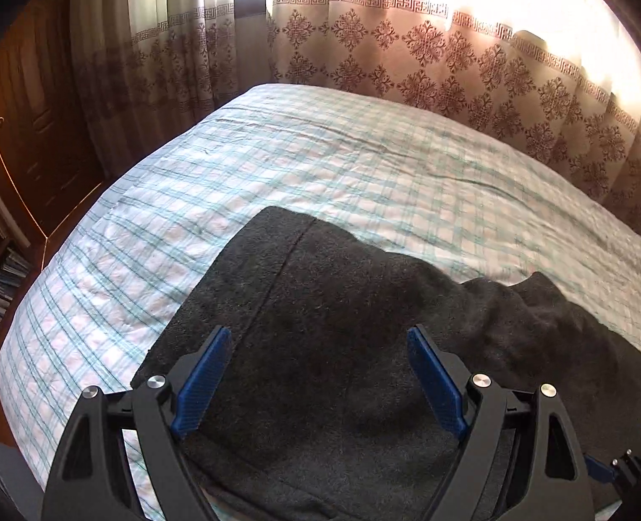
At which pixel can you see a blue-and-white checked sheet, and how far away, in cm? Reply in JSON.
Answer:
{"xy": [278, 162], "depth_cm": 33.0}

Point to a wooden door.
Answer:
[30, 124]

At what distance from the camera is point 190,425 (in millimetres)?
62

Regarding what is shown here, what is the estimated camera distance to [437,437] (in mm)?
128

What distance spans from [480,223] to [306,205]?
22.5cm

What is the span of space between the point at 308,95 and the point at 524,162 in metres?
0.473

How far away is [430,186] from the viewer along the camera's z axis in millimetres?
328

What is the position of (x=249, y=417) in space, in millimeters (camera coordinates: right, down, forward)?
(-41, 91, 127)

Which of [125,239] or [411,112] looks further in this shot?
[411,112]

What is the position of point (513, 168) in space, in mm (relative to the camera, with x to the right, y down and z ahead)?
(364, -174, 368)

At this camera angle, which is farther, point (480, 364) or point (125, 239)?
point (125, 239)

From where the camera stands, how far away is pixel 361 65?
2.077 feet

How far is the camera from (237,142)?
0.357m

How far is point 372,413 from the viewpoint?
0.140 m

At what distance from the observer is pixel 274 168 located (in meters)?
0.320

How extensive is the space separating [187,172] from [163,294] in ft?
0.628

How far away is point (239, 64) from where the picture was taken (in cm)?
75.6

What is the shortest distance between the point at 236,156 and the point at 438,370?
0.353 meters
